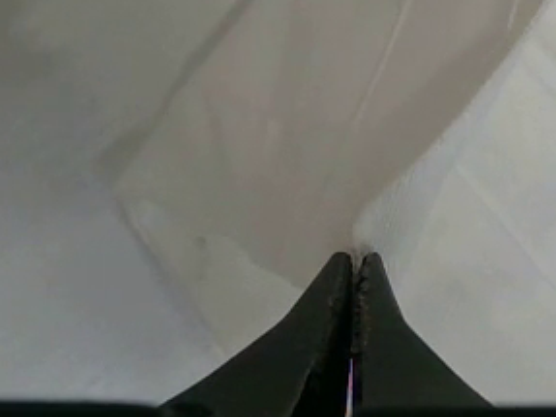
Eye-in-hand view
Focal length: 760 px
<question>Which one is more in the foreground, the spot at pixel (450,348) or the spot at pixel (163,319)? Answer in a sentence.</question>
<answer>Looking at the spot at pixel (450,348) and the spot at pixel (163,319), the camera sits closer to the spot at pixel (163,319).</answer>
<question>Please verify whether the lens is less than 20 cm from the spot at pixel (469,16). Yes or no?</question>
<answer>no</answer>
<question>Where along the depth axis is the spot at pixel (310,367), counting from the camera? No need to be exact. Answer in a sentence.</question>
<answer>The spot at pixel (310,367) has a depth from the camera of 9 cm.</answer>
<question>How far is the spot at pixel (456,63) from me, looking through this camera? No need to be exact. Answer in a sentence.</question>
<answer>The spot at pixel (456,63) is at a depth of 25 cm.</answer>
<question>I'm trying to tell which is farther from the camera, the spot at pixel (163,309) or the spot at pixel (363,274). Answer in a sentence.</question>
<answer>Of the spot at pixel (163,309) and the spot at pixel (363,274), the more remote from the camera is the spot at pixel (163,309).</answer>
